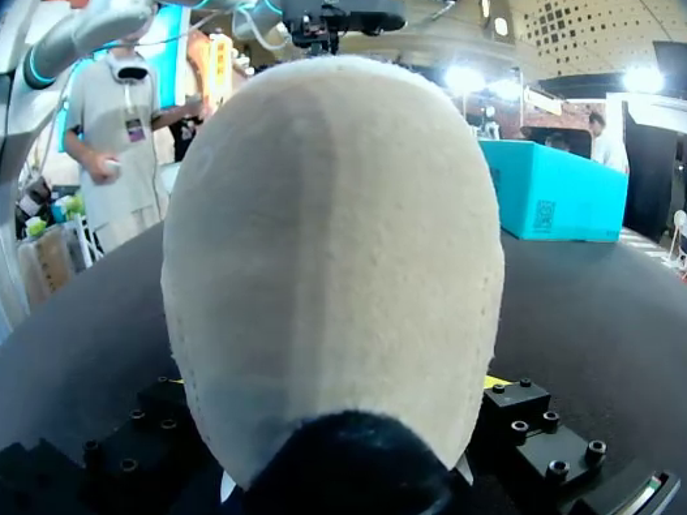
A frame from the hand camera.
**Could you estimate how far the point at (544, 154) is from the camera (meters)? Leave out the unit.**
0.283

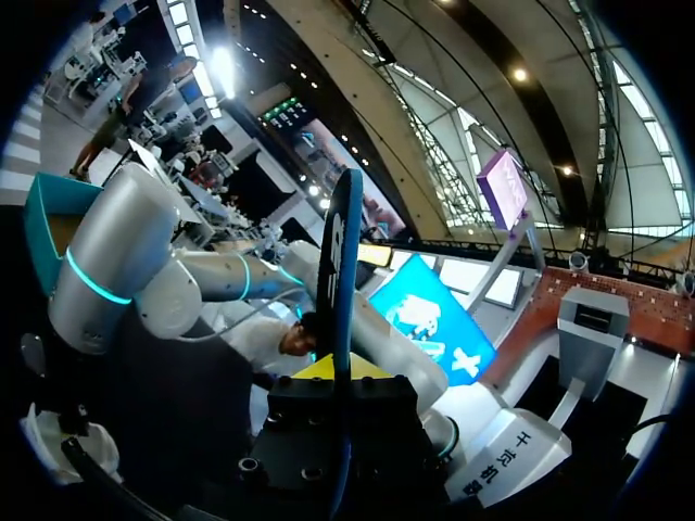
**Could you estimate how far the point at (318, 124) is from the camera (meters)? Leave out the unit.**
6.028

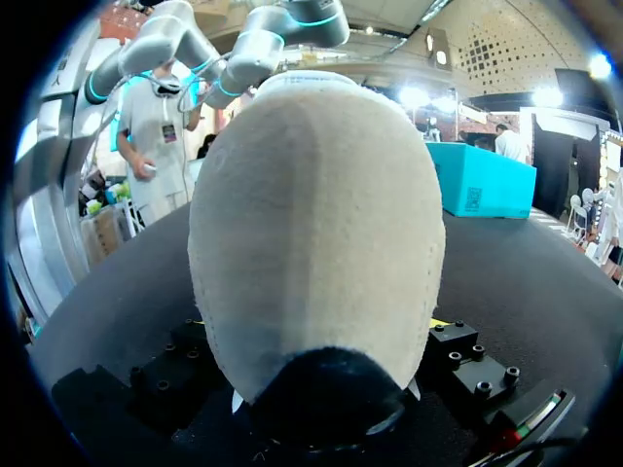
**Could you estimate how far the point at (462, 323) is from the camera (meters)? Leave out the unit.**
0.069

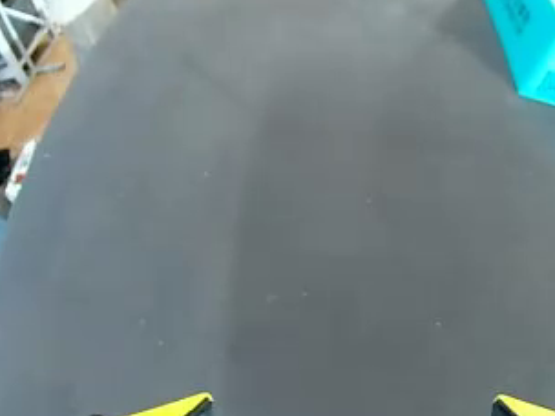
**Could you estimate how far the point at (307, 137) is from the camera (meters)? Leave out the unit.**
0.415

